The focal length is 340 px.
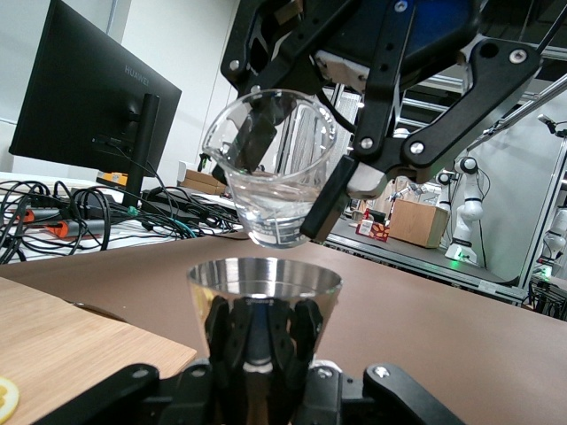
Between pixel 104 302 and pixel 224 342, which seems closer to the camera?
pixel 224 342

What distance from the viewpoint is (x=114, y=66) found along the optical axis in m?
0.839

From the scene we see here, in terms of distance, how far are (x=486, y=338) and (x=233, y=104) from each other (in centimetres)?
72.0

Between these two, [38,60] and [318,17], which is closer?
[318,17]

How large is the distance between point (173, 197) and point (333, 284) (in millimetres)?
1085

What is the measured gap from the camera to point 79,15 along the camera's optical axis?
70.6 cm

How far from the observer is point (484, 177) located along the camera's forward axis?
2.378 m

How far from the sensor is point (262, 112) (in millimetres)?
167

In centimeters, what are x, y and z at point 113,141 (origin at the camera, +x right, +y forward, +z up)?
(-46.1, 90.8, 20.0)

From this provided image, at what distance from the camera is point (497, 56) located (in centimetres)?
14.5

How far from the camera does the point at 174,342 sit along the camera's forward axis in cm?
32.6

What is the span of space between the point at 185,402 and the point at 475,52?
0.174 meters

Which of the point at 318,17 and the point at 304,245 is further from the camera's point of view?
the point at 304,245

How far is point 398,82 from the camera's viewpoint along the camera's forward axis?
0.519 ft

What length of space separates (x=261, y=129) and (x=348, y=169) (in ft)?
0.152

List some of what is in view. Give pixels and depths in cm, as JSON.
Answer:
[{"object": "pouring lip", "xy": [276, 168], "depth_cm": 16.4}, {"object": "metal cup", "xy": [263, 332], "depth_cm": 9.4}]

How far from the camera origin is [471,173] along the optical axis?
7.663 feet

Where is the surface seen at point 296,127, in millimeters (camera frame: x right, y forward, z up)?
(4, 163, 42)
